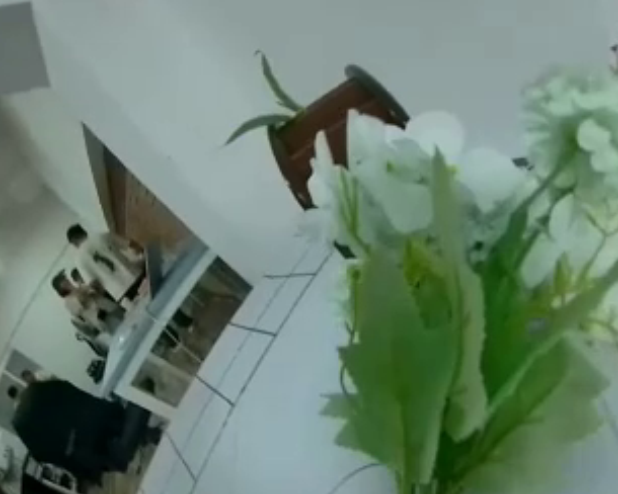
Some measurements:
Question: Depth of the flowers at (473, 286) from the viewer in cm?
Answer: 8.4

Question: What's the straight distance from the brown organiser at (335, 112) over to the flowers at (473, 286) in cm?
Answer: 24.7

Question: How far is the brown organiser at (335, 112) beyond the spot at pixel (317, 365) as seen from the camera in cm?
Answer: 9.3

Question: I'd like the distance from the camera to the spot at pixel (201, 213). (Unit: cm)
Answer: 84.3

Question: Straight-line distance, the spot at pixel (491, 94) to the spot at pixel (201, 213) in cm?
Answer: 70.0

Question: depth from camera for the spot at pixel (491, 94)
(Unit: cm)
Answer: 35.8

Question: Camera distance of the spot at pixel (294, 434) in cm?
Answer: 16.5

